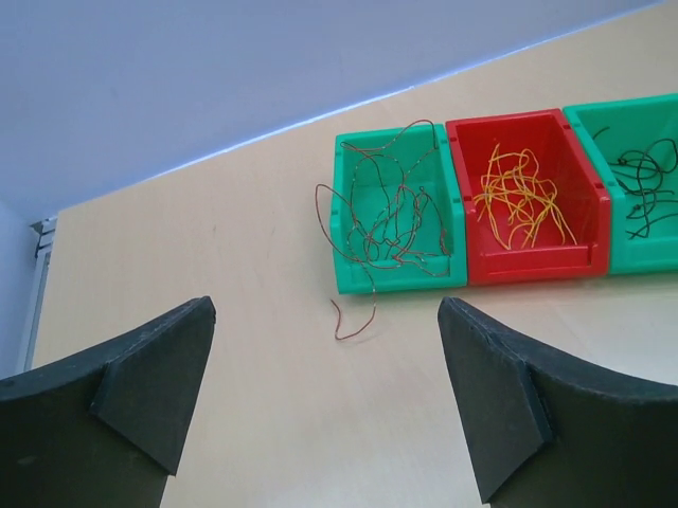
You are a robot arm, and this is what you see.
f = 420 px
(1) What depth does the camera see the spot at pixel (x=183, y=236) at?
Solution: 499 millimetres.
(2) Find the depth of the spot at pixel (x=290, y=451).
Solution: 331 millimetres.
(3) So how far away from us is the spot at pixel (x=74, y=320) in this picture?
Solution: 449 millimetres.
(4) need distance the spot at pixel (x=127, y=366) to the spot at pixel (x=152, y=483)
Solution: 35 millimetres.
